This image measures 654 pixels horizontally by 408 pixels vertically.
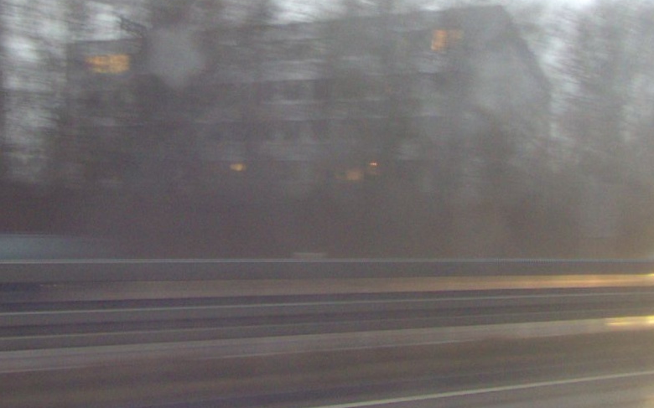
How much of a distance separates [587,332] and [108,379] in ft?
23.4

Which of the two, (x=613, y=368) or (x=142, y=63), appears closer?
(x=613, y=368)

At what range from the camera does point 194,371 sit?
7977 millimetres

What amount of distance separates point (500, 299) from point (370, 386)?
252cm

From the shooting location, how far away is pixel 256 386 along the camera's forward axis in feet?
25.7

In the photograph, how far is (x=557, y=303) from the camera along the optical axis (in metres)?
11.0

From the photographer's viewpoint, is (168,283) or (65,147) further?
(65,147)

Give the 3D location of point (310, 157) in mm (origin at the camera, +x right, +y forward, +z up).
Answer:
(-742, 34407, 1809)

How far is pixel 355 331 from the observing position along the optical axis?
1042 cm

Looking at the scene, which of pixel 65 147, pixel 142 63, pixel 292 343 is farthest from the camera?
pixel 142 63

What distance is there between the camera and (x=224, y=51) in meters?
27.6

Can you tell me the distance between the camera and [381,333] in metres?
10.9

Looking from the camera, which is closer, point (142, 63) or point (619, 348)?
point (619, 348)

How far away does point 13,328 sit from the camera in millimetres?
6651

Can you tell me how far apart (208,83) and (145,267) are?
21509mm

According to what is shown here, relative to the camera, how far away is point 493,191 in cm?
4105

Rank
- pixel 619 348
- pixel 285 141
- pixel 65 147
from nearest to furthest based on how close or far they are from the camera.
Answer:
1. pixel 619 348
2. pixel 65 147
3. pixel 285 141

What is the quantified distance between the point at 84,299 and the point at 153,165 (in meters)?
22.2

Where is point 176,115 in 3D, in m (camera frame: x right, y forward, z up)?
(-5.37, 29.05, 3.05)

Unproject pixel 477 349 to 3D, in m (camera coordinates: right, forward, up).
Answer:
(1.74, 10.19, -1.67)

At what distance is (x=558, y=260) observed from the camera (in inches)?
449

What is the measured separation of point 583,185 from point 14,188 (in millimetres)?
23007

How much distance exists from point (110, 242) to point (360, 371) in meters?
2.87
